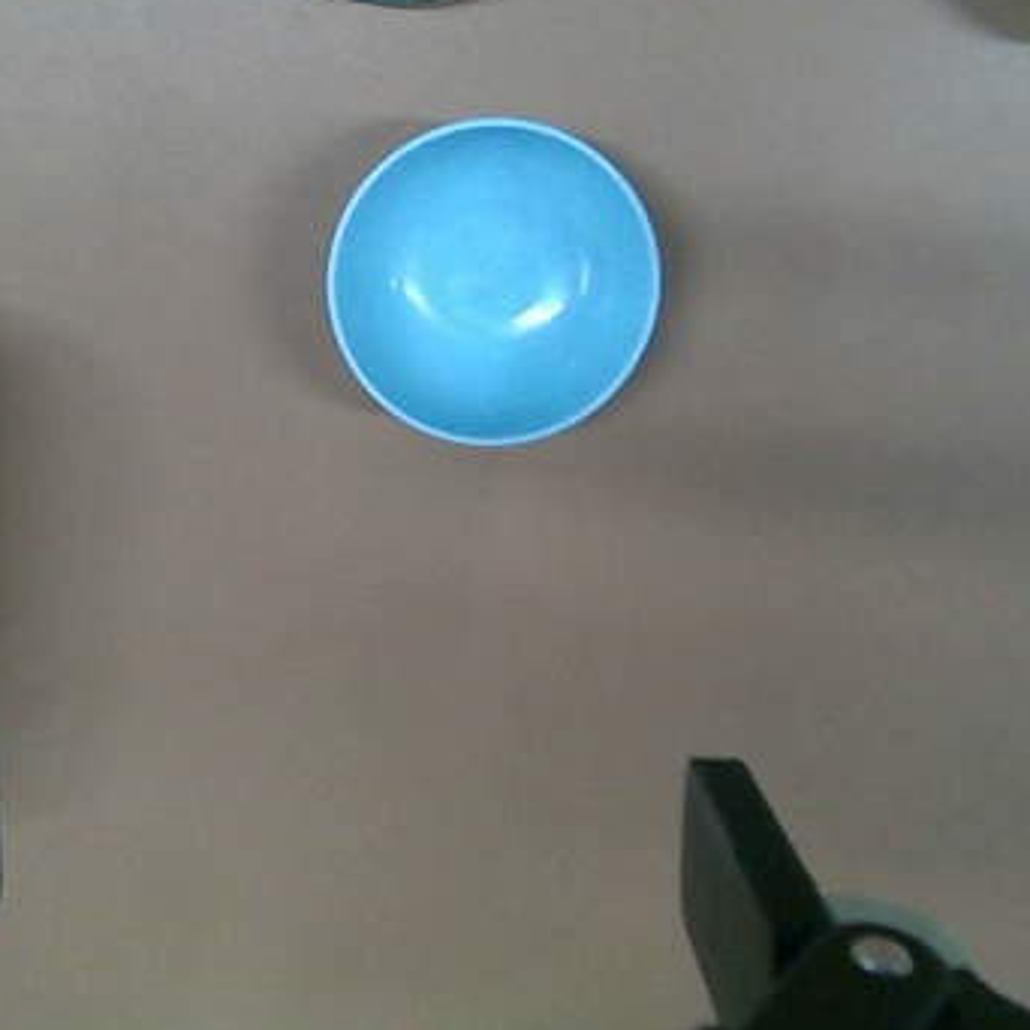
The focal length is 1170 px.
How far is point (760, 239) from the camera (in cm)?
52.1
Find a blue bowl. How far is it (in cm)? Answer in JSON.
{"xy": [498, 260], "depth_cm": 51.7}
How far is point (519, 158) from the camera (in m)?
0.48
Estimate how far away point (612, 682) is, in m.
0.58
